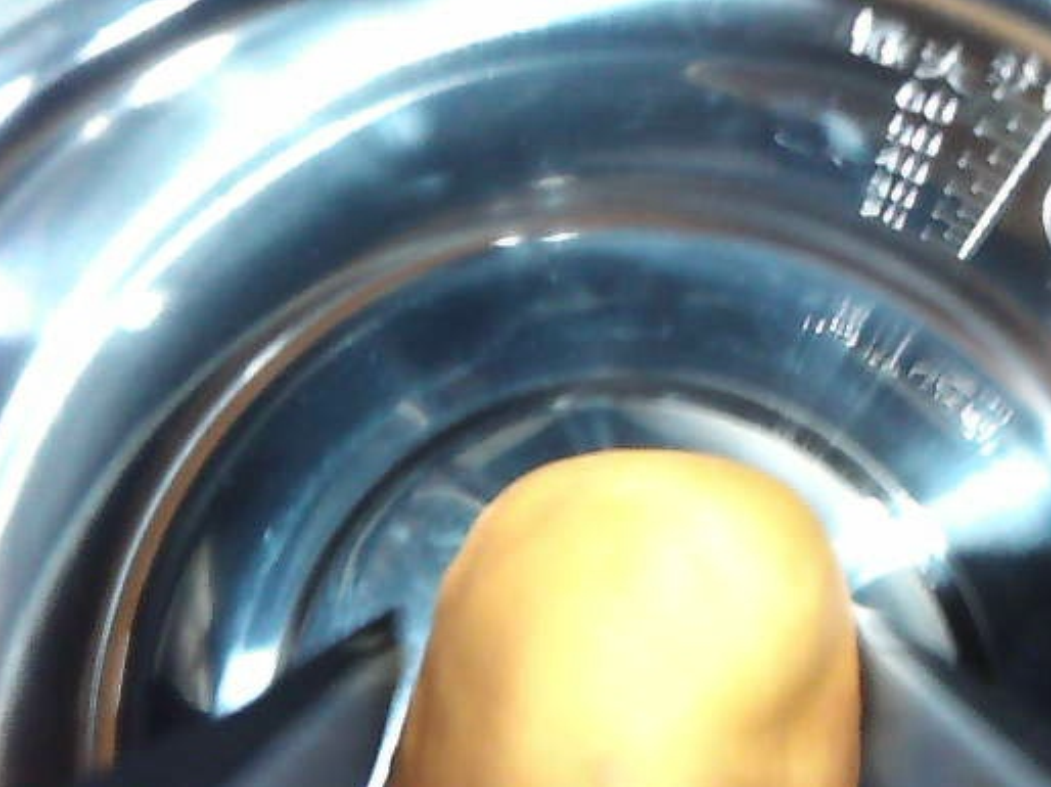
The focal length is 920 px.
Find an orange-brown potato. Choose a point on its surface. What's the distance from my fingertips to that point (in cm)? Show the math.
Where the fingertips would meet: pixel (628, 631), depth ≈ 13.4 cm
Orange-brown potato: pixel (626, 659), depth ≈ 9.0 cm
Ahead = object depth - fingertip depth = 9.0 - 13.4 = -4.4 cm
Right of the fingertips ≈ 0.0 cm
Down from the fingertips ≈ -0.6 cm
Distance = √(ahead² + right² + down²) = √((-4.4)² + 0.0² + (-0.6)²) = 4.4 cm
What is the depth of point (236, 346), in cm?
14.3
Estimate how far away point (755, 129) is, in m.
0.126
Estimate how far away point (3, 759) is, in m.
0.136
